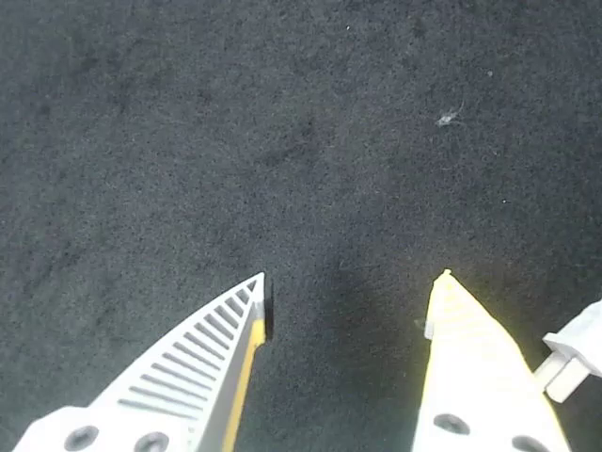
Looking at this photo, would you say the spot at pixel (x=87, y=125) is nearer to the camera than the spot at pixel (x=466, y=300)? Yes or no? no
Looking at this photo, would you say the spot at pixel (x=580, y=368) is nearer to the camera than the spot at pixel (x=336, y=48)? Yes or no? yes
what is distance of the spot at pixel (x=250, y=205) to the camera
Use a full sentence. The estimated depth of the spot at pixel (x=250, y=205) from the camera is 16.8 cm.
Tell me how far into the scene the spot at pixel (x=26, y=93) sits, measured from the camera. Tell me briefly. The depth of the spot at pixel (x=26, y=93) is 17.7 cm.
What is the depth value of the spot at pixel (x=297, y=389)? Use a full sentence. The spot at pixel (x=297, y=389) is at a depth of 16.0 cm.
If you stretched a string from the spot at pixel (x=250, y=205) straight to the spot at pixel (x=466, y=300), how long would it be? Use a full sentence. Going straight from the spot at pixel (x=250, y=205) to the spot at pixel (x=466, y=300) covers 8.7 cm.
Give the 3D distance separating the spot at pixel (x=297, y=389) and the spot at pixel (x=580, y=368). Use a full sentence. The Euclidean distance from the spot at pixel (x=297, y=389) to the spot at pixel (x=580, y=368) measures 9.4 cm.
